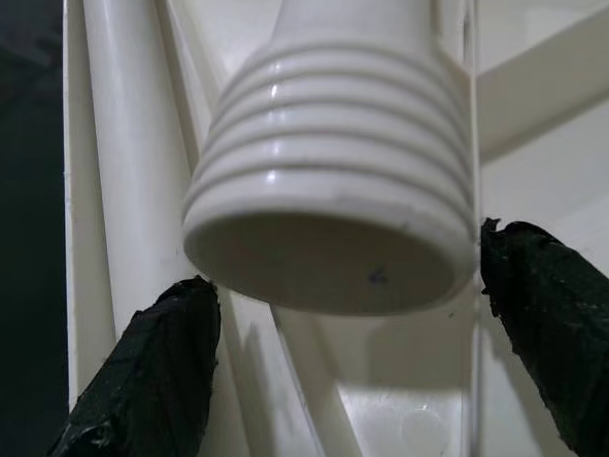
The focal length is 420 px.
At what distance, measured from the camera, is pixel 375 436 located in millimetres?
123

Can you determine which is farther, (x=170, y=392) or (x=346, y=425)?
(x=346, y=425)

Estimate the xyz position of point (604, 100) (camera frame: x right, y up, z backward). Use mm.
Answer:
(116, 50, -159)

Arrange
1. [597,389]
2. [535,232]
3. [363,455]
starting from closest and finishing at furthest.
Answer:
[597,389]
[535,232]
[363,455]

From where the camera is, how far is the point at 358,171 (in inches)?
2.40

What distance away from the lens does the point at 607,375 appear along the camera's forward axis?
6.1 cm

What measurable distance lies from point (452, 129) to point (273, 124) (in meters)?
0.032

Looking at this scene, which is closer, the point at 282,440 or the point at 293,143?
the point at 293,143

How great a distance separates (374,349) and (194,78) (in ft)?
0.454

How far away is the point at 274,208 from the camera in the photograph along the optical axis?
63 millimetres

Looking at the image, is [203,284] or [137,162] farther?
[137,162]

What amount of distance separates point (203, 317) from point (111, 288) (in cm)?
4.8

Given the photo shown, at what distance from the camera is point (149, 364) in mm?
70

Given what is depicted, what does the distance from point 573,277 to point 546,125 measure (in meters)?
0.112

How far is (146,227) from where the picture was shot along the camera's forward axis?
4.82 inches

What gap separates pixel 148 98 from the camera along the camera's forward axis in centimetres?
14.4

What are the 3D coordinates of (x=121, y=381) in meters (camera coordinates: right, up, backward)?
(-0.029, -0.024, -0.066)

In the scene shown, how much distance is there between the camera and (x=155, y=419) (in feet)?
0.226

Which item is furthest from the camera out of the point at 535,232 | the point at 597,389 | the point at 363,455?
the point at 363,455

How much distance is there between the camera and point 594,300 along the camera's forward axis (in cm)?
6.7

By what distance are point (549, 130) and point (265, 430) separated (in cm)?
14.8

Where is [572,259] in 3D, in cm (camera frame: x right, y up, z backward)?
(5.0, -0.6, -7.6)

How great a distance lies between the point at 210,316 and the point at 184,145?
81 millimetres
